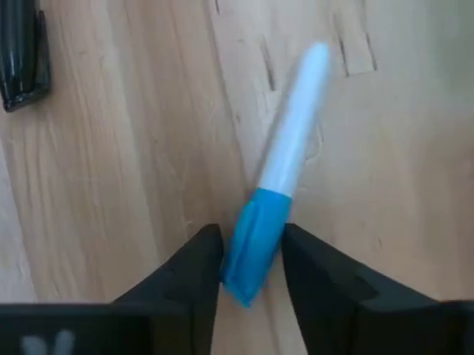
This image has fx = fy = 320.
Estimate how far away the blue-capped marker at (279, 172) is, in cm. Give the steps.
True size ≈ 8.0 cm
Endpoints: (234, 295), (327, 48)
Size in the image = √((327 - 234)² + (295 - 48)²) = 264 px
Distance = focal length × true size / size in the image = 320 × 8.0 / 264 = 9.7 cm
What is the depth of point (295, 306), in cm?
9.1
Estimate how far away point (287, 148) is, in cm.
9.5
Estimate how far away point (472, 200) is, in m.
0.106
